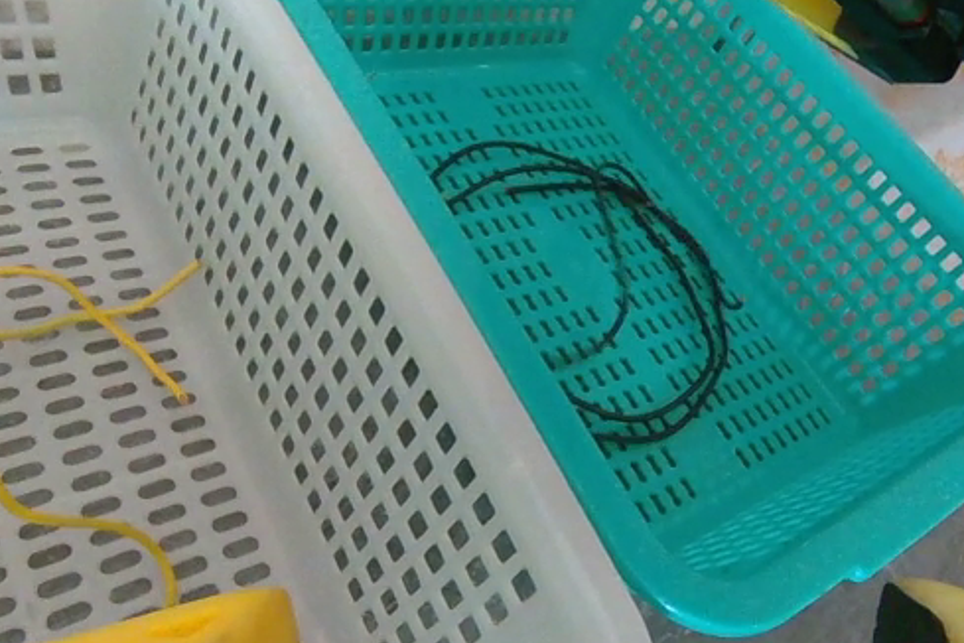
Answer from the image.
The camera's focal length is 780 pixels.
Relative to my fingertips, how far to the side is the teal basket at pixel 476,2?

5.9 centimetres to the left, more or less.

How would you describe where the white basket at pixel 146,117 is, relative to the fingers, on all three gripper axes?

Roughly 16.8 centimetres to the left, 1.9 centimetres up and 23.0 centimetres forward.

how much further does the gripper need to advance to be level with the teal basket at pixel 476,2

Roughly 37.9 centimetres.

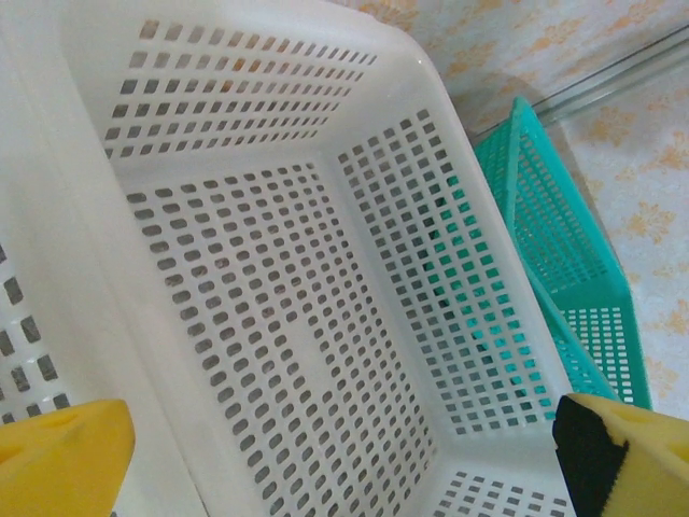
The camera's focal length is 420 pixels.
Relative to my fingertips, how far to the side is the white basket at pixel 331,349?

0.9 centimetres to the left, more or less.

how much further does the gripper need to advance to be level with the white basket at pixel 331,349

Roughly 16.3 centimetres.

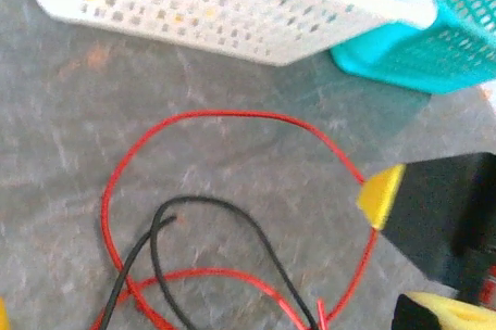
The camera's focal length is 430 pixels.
Relative to my fingertips, how far to the side is the teal basket at pixel 484,33?

20.8 centimetres to the right, more or less.

how much further does the gripper need to advance to be level with the teal basket at pixel 484,33

Roughly 25.3 centimetres.

